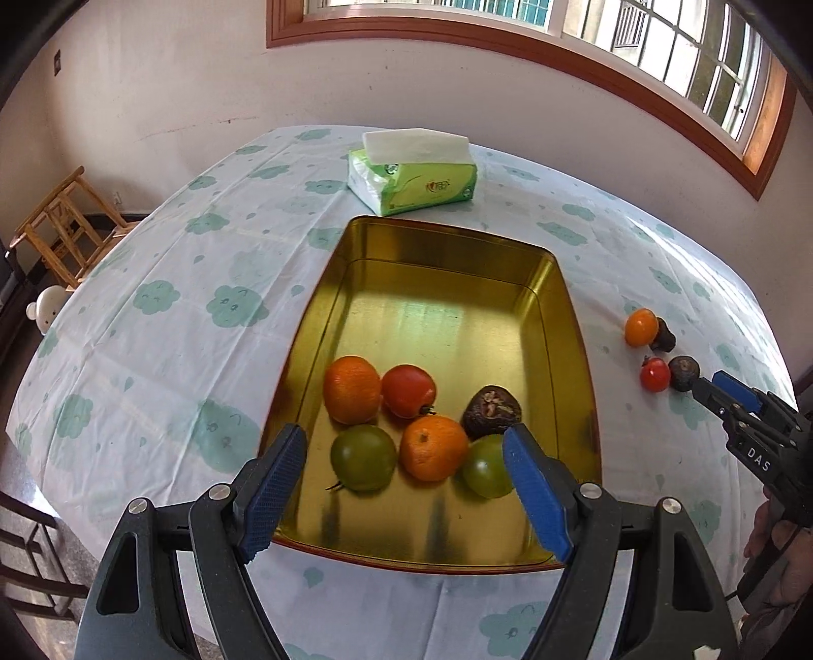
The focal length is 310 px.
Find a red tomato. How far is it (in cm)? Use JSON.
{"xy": [409, 391], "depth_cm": 18.0}
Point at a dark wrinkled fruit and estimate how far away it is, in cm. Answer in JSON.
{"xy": [491, 405], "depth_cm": 18.3}
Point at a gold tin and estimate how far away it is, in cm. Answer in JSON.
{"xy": [559, 285], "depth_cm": 22.0}
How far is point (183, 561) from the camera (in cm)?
12.2
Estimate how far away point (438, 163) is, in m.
0.30
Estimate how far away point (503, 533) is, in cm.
15.7
